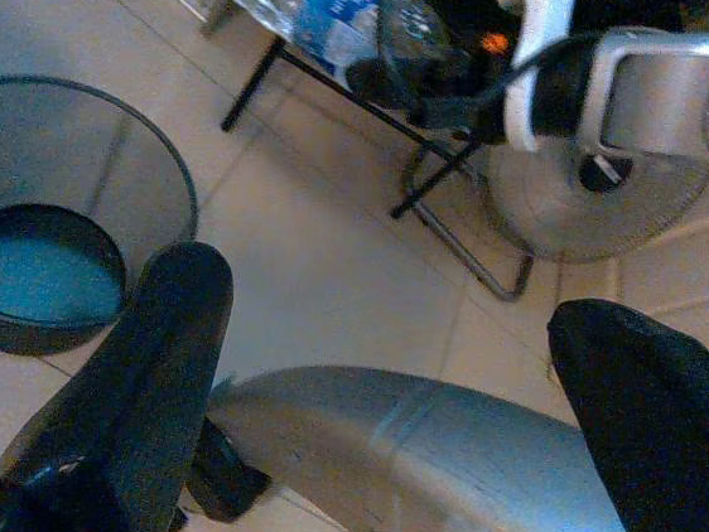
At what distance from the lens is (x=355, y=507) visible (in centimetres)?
29.3

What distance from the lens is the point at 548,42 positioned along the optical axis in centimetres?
25.6

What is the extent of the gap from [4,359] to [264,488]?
41.7 centimetres

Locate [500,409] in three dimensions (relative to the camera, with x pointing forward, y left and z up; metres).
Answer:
(0.268, -0.076, -0.074)

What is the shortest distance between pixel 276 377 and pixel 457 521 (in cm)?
17.0

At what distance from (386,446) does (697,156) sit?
0.20 m

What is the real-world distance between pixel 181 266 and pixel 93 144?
59.7 cm

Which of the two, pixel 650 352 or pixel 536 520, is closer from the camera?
pixel 650 352

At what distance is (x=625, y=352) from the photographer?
8.3cm

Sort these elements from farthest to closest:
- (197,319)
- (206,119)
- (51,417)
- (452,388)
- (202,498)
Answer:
(206,119)
(202,498)
(452,388)
(197,319)
(51,417)

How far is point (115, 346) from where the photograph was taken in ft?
0.23

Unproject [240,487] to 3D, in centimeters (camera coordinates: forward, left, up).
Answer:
(41.0, 9.2, -17.8)

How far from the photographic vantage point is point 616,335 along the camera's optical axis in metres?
0.09

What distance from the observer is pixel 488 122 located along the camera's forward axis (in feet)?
0.91

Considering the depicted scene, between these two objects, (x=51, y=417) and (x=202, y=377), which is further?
(x=202, y=377)

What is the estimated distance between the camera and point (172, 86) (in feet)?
2.88

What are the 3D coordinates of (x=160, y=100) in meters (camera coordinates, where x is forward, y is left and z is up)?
(0.855, 0.325, 0.279)

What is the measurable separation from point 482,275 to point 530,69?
3.166 feet

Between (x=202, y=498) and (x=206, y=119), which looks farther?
(x=206, y=119)

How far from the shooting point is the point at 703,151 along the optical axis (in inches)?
9.22

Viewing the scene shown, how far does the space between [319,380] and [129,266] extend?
1.618 feet

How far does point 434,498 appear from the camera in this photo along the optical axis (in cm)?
23.5

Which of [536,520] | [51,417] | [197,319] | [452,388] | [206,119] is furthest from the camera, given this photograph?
[206,119]
